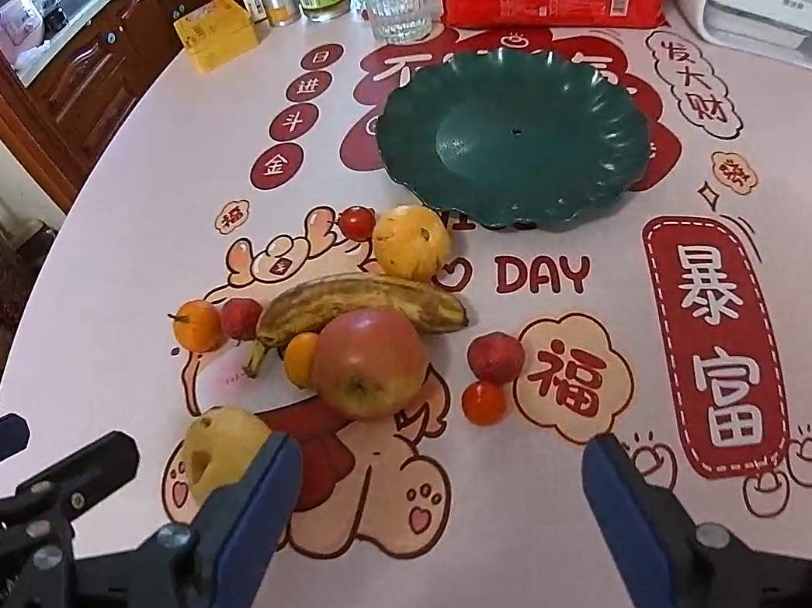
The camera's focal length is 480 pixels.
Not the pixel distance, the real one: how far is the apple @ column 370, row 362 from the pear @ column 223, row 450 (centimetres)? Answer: 9.9 centimetres
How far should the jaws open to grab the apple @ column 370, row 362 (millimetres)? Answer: 69 millimetres
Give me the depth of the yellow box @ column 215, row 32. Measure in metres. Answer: 0.526 metres
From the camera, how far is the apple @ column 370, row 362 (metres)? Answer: 0.260 metres
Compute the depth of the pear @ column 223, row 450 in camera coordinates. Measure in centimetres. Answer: 24.0 centimetres
